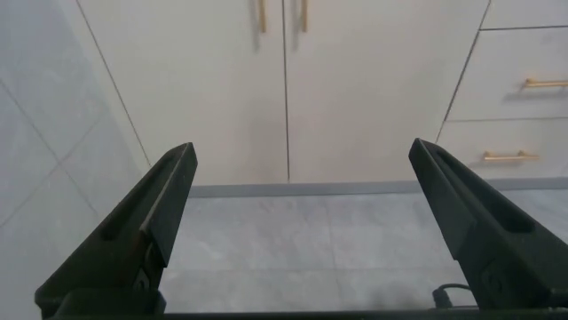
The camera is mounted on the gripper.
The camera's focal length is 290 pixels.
true distance the cabinet doors @ (280,89) to the spot at (477,50): 0.390 metres
true distance the spot at (297,187) to the spot at (363,266): 0.289 metres
true distance the spot at (260,120) to the spot at (246,213): 0.332 metres
true distance the spot at (517,146) to the spot at (302,155): 0.537 metres
the cabinet doors @ (280,89) vs the spot at (302,155) nearer: the cabinet doors @ (280,89)
the spot at (517,146) depth (from camera): 0.717 metres
